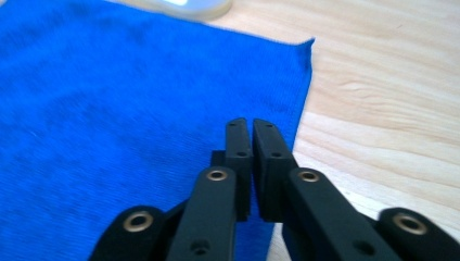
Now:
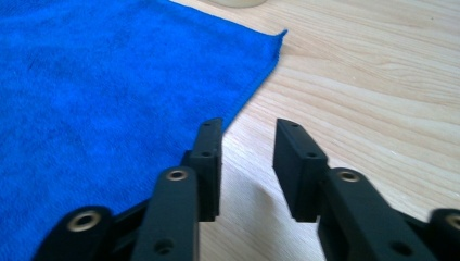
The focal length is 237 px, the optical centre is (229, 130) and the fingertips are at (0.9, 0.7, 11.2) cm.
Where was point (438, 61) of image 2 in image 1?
[403, 77]
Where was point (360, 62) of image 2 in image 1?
[322, 83]
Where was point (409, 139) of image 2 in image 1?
[364, 175]
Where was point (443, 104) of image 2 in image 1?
[403, 130]
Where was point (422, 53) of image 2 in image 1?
[387, 69]
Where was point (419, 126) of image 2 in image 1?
[377, 158]
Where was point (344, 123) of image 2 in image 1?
[299, 159]
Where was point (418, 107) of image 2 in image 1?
[377, 134]
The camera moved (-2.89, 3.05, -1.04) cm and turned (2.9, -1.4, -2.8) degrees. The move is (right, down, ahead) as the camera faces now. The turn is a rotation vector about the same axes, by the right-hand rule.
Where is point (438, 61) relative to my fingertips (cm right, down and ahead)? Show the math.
Same point in image 1: (403, 77)
Lens distortion: small
With the camera's turn undone = (403, 77) rotated by (-2.9, 1.4, 2.8) degrees = (413, 97)
Disparity in y = 97 − 61 = 36 px
Pixels from centre = 97 − 130 = -33 px
Depth = (focal length × move down − pixels from centre × move ahead) / disparity = (237 × 3.05 − (-33) × (-1.04)) / 36 = (722.85 − 34.32) / 36 = 688.53 / 36 = 19.1 cm
Right of the camera ≈ 17.1 cm
Down from the camera ≈ -5.6 cm
From the fingertips = (right, down, depth) − fingertips = (17.1, -5.6, 19.1) − (0.9, 0.7, 11.2) = (16.2, -6.3, 7.9) cm
Between the fingers? no
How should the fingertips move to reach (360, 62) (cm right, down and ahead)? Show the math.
Same point in image 1: (322, 83)
Lens distortion: small
With the camera's turn undone = (322, 83) rotated by (-2.9, 1.4, 2.8) degrees = (330, 100)
Disparity in y = 100 − 62 = 38 px
Pixels from centre = 100 − 130 = -30 px
Depth = (focal length × move down − pixels from centre × move ahead) / disparity = (237 × 3.05 − (-30) × (-1.04)) / 38 = (722.85 − 31.2) / 38 = 691.65 / 38 = 18.2 cm
Right of the camera = (x − centre x) × depth / focal length = (360 − 229) × 18.2 / 237 = 10.1 cm
Down from the camera = (y − centre y) × depth / focal length = (62 − 130) × 18.2 / 237 = -5.2 cm
From the fingertips = (right, down, depth) − fingertips = (10.1, -5.2, 18.2) − (0.9, 0.7, 11.2) = (9.2, -5.9, 7.0) cm
Between the fingers? no
